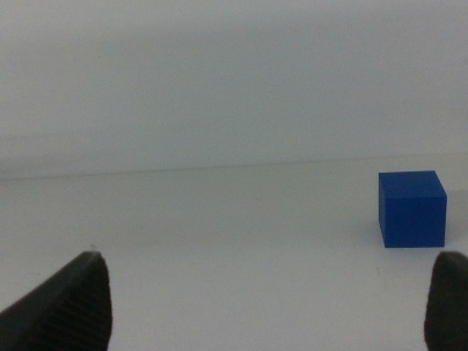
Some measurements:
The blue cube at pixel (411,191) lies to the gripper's right.
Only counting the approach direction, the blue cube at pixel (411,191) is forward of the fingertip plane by 31.0 cm.
